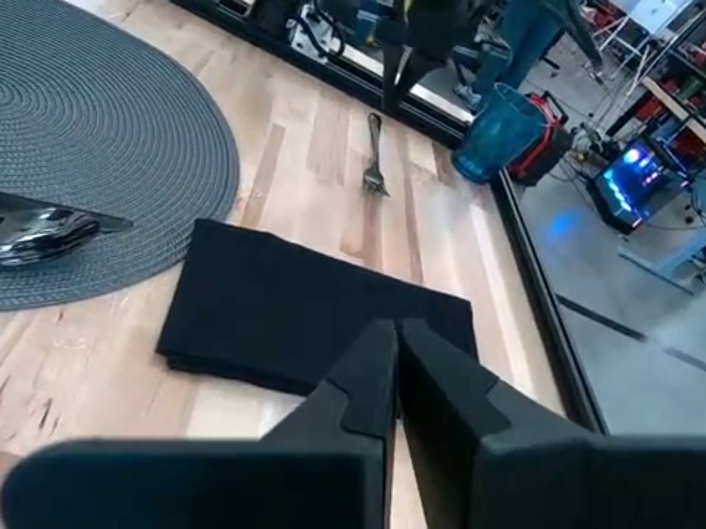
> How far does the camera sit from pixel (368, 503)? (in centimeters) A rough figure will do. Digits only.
4
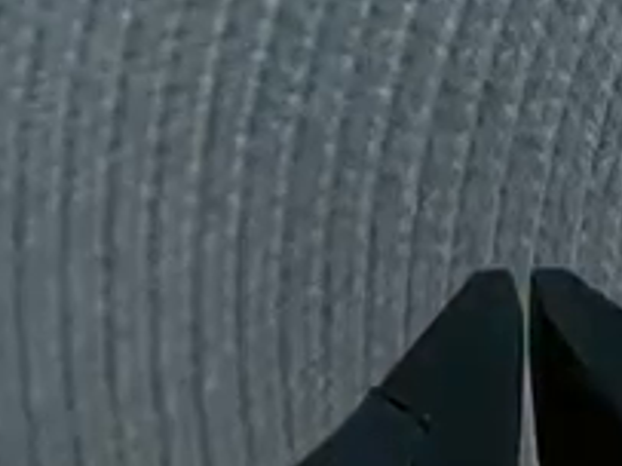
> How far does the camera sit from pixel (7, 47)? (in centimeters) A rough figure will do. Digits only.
12
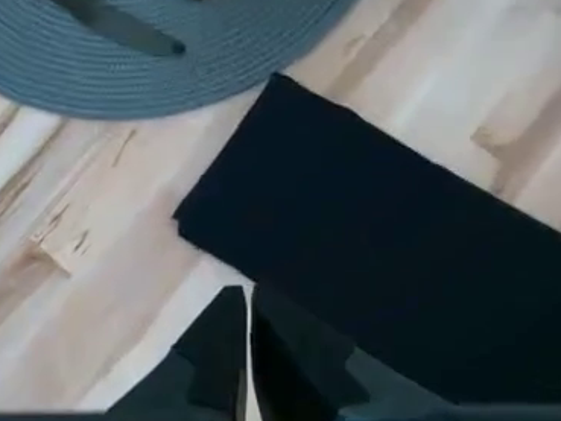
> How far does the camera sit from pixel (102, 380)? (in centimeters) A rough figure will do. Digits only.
28
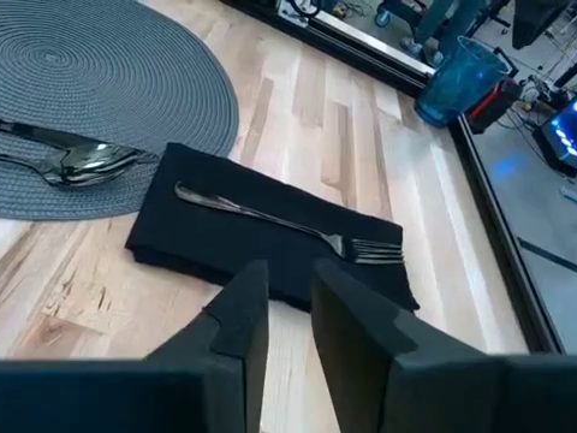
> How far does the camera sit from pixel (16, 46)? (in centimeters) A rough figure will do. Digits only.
33
